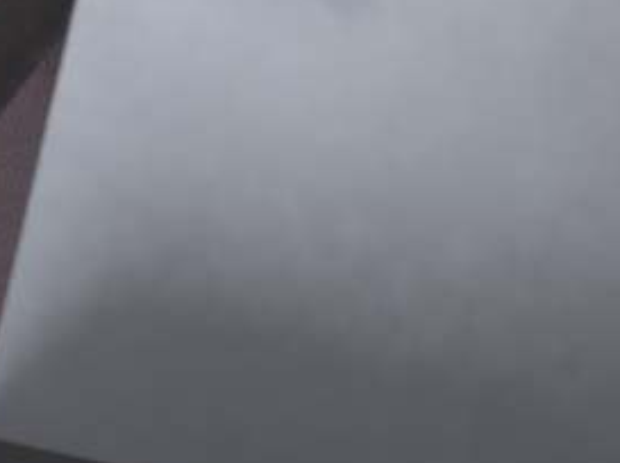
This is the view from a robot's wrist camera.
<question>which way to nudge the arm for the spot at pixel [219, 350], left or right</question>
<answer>left</answer>
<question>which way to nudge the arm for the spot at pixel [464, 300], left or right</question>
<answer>right</answer>
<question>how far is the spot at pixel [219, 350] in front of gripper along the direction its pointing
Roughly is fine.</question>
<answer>~31 centimeters</answer>
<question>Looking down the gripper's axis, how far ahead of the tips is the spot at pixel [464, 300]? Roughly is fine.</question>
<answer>~32 centimeters</answer>
